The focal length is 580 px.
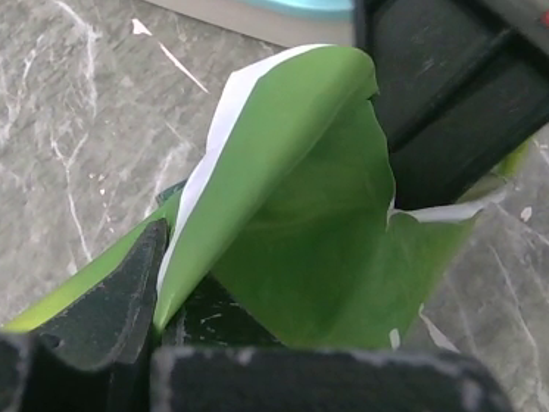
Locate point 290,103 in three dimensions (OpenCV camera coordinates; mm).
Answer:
(3, -18, 99)

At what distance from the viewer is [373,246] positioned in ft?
0.493

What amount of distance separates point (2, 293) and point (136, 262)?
0.306 m

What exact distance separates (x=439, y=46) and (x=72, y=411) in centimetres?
15.1

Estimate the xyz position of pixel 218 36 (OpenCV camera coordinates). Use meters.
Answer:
(-0.041, -0.126, 0.418)

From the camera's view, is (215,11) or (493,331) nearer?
(493,331)

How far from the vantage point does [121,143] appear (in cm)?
39.8

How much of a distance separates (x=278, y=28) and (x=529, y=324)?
22.3 centimetres

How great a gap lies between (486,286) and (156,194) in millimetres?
206

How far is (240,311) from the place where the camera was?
91 millimetres

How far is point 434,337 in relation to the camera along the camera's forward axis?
0.333 m

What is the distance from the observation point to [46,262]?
1.231 ft

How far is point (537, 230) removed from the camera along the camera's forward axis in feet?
1.135

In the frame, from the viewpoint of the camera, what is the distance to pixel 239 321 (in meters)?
0.087

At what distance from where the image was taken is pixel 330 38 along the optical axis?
1.169ft

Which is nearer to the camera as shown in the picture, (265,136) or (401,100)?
(265,136)

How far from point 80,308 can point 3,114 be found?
0.387 metres

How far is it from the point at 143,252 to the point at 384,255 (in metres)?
0.064

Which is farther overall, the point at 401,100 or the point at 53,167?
the point at 53,167

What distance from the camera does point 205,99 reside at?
1.319ft

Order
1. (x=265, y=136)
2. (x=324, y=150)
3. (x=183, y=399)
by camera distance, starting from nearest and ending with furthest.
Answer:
(x=183, y=399) → (x=265, y=136) → (x=324, y=150)

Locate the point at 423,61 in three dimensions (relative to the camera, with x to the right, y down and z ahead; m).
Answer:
(0.042, -0.042, 0.170)

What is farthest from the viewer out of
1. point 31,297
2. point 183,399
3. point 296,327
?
point 31,297
